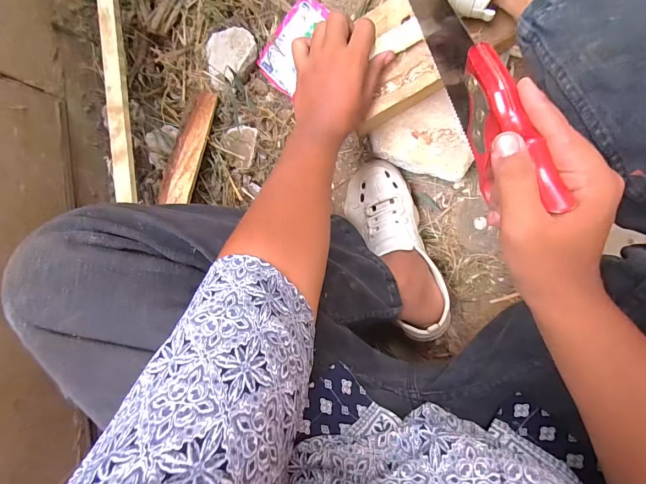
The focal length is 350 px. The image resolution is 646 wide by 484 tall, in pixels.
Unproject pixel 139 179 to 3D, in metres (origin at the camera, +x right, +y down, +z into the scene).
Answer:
(-0.322, -0.110, 0.610)

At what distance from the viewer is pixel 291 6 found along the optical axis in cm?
56.7

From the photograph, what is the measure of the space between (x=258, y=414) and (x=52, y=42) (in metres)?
0.637

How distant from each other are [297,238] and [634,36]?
31.6 centimetres

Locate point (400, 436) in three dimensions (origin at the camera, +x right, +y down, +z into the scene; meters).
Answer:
(0.057, 0.143, 0.256)

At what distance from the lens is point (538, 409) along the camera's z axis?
0.993 feet

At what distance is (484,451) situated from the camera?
0.231 metres

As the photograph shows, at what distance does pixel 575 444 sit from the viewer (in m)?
0.282

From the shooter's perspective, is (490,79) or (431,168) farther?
(431,168)

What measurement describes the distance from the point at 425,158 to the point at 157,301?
15.34 inches

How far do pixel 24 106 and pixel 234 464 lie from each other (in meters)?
0.578

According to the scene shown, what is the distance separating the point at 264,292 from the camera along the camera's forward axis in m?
0.234

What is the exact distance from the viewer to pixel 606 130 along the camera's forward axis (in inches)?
11.51

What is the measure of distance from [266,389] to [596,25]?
384 millimetres

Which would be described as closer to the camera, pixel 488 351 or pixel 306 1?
pixel 488 351

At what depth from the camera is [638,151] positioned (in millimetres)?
271

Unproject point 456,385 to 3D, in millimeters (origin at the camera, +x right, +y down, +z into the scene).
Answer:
(130, 140, 338)

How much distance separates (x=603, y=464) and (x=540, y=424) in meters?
0.057

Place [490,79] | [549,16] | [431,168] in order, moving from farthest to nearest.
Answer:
1. [431,168]
2. [549,16]
3. [490,79]

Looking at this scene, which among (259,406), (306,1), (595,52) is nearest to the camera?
(259,406)

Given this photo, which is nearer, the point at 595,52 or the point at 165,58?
the point at 595,52

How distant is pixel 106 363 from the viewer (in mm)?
256

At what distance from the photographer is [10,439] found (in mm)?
469
